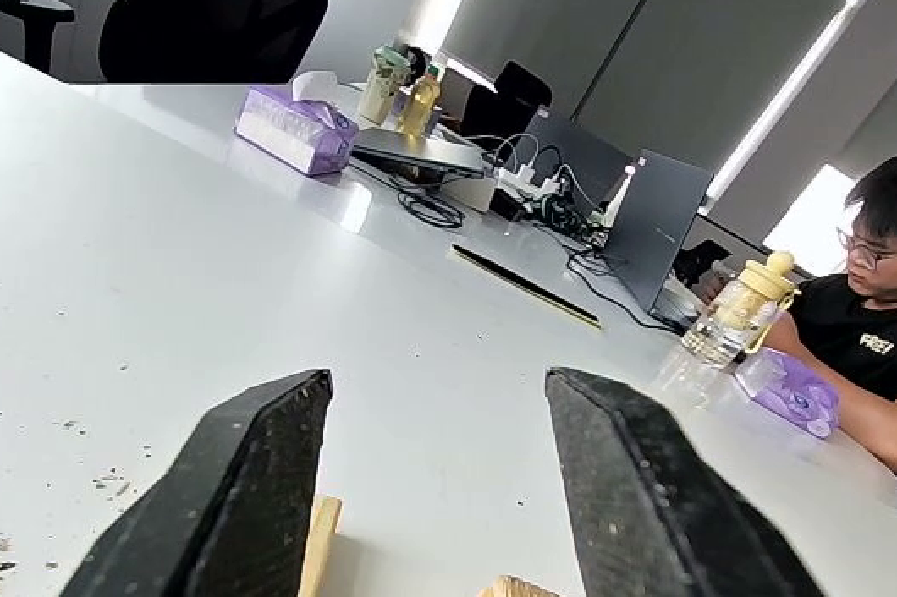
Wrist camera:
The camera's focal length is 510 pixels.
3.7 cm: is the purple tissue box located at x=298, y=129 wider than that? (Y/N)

Y

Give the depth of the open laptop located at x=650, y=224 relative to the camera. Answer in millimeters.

927 mm

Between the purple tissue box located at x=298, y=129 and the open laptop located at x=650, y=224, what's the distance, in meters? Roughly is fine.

0.65 m

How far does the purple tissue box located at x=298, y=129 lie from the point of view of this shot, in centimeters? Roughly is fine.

57 cm

